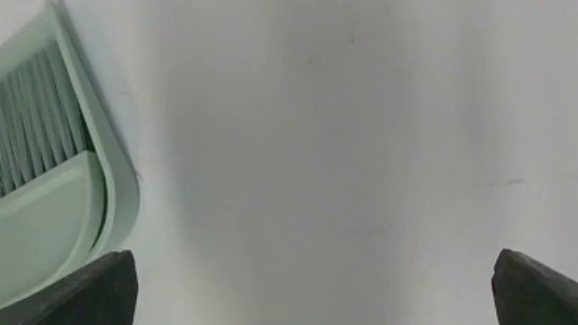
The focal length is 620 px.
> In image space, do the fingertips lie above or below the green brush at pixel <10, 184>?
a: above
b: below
b
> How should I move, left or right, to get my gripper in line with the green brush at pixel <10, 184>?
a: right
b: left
b
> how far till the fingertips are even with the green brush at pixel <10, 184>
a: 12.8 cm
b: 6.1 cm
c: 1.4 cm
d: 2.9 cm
a
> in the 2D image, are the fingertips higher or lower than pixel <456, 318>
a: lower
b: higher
b
